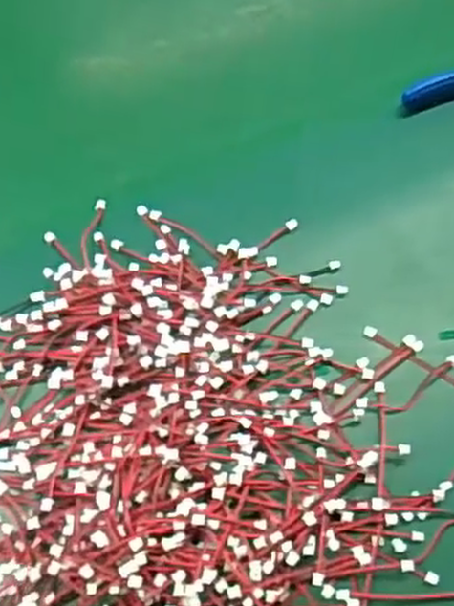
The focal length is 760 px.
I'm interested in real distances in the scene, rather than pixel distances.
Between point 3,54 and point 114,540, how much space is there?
854 millimetres

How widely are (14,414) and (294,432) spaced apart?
121 mm

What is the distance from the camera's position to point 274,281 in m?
0.347

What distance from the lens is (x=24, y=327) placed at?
34.0cm

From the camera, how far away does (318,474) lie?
30.7 cm

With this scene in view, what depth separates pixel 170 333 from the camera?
12.91 inches

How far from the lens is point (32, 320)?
335 mm

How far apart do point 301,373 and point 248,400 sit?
0.089ft

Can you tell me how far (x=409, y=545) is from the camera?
295 mm

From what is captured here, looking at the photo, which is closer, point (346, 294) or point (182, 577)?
point (182, 577)

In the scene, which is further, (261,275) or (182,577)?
(261,275)

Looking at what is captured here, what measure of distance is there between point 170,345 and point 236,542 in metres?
0.088

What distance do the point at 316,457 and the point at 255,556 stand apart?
0.049 metres

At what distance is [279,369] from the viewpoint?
33.2 cm

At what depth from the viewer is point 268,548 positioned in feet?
0.957

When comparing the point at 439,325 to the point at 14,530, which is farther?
the point at 439,325

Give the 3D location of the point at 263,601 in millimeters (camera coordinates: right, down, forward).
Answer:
(14, 116, 282)

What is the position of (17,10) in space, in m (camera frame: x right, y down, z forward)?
(-0.255, -0.355, 1.005)

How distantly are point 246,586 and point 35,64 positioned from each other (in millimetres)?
908

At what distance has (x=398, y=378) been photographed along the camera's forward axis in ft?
1.067

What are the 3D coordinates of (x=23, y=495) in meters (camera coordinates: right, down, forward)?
(-0.084, 0.080, 0.310)
